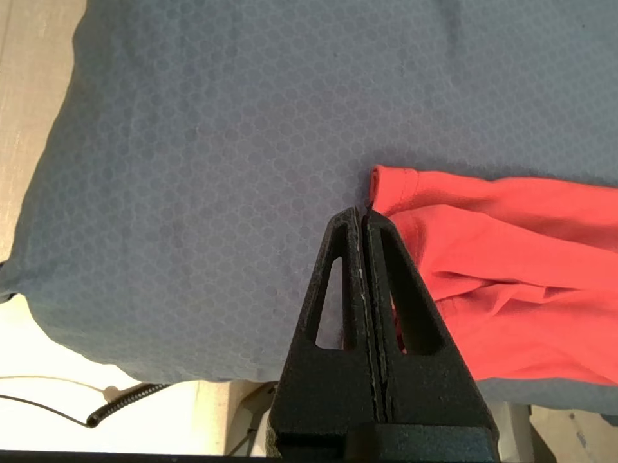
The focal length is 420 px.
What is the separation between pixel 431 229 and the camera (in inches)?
8.10

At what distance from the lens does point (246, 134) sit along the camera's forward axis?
0.211 meters

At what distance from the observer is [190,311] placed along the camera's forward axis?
22.8cm

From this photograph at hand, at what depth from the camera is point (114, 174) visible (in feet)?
0.693

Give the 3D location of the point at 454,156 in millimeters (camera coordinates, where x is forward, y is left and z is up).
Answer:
(238, -83, 43)

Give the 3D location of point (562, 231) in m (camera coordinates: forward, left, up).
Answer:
(0.249, -0.154, 0.000)

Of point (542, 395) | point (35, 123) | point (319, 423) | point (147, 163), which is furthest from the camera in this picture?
point (35, 123)

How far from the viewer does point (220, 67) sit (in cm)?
20.9

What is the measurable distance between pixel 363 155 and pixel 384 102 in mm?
33

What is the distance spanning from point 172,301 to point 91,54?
0.445 ft

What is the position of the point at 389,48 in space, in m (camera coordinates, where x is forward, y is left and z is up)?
(0.230, -0.044, 0.101)

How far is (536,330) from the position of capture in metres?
0.240

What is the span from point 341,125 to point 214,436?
71.4cm

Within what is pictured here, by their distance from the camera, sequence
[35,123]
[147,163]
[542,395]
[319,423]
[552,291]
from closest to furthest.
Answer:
1. [319,423]
2. [147,163]
3. [552,291]
4. [542,395]
5. [35,123]

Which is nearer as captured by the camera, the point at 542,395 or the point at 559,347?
the point at 559,347

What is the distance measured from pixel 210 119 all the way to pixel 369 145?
0.083m

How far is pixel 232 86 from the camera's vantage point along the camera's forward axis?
0.689ft

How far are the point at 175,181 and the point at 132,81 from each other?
0.175 ft

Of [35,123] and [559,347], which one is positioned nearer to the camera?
[559,347]

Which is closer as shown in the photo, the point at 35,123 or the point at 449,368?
the point at 449,368

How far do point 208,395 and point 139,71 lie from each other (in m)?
0.673

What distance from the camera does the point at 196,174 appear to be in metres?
0.210

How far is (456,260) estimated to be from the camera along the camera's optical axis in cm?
22.0
